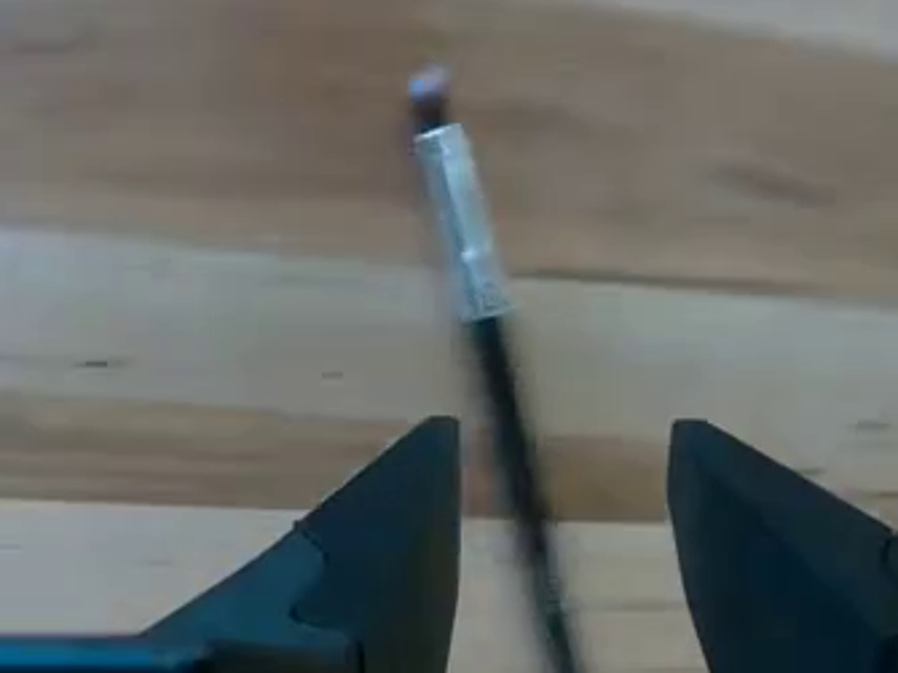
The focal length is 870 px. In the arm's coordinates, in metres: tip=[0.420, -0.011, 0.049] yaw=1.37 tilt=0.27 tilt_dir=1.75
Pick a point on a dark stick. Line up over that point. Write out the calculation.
Dark stick: pixel (443, 146)
Going straight down, the gripper lands at: (500, 369)
Gap right in the picture ≈ -0.009 m
Gap up in the picture ≈ 0.038 m
Picture right, in the arm's axes = (cos(yaw), sin(yaw)) = (cos(1.37), sin(1.37)) = (0.199, 0.980)
Picture up, in the arm's axes = (-sin(yaw), cos(yaw)) = (-0.980, 0.199)
Move = gap right × picture right + gap up × picture up = -0.009 × (0.199, 0.980) + 0.038 × (-0.980, 0.199) = (-0.039, -0.001) m
Target = tip + move = (0.420, -0.011) + (-0.039, -0.001) = (0.381, -0.012) m
Distance to move = √((-0.039)² + (-0.001)²) = 0.039 m
Lined up before the move (within 0.02 m)? 0.039 ≥ 0.02, so no
